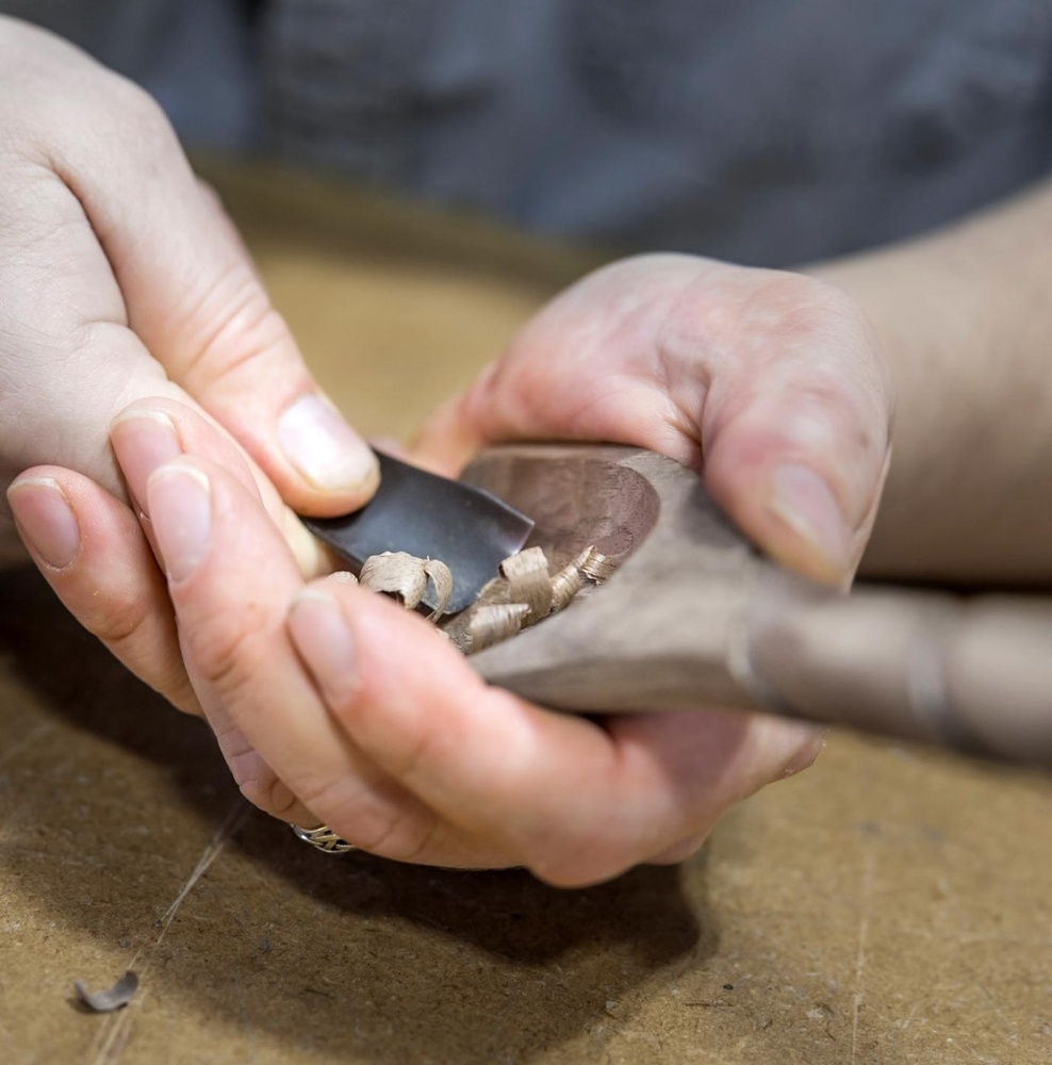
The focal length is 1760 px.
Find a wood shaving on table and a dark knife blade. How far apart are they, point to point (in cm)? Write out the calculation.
Wood shaving on table: pixel (109, 994), depth ≈ 29.3 cm
Dark knife blade: pixel (430, 528), depth ≈ 36.1 cm
Difference in the image plane ≈ 9.2 cm
Depth difference = 36.1 − 29.3 = 6.8 cm
Distance = √(difference in the image plane² + depth difference²) = √(9.2² + 6.8²) = 11.4 cm
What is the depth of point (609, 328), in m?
0.379
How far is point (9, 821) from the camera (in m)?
0.326
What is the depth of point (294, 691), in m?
0.290
